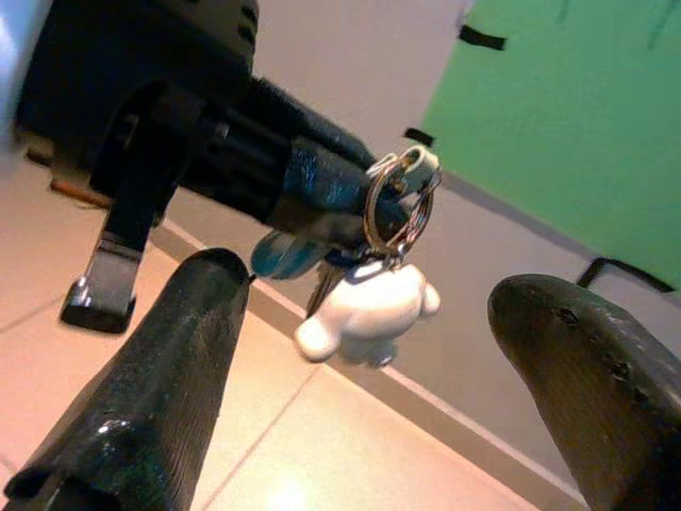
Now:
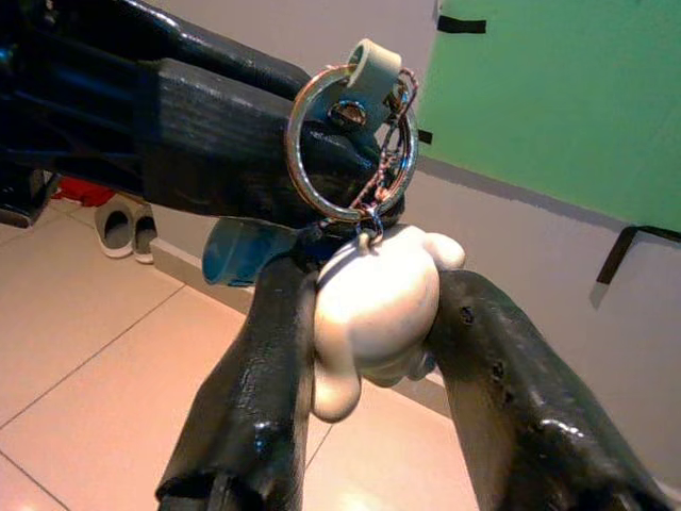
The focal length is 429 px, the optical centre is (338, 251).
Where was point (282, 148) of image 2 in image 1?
moved
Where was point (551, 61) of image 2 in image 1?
[560, 90]
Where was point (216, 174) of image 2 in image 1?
moved
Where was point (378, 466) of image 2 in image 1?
[325, 449]
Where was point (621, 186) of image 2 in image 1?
[600, 220]
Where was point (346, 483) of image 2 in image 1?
[292, 462]
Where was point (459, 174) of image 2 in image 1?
[452, 181]
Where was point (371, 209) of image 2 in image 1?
moved
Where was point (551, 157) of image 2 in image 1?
[542, 180]
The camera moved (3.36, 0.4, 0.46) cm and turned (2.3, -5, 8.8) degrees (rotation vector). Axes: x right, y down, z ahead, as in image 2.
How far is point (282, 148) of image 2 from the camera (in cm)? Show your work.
In image 1: it moved, so can't triangulate
Depth by eye ≈ 8.2 cm
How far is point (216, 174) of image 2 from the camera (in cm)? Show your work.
In image 1: it moved, so can't triangulate
Depth by eye ≈ 8.2 cm
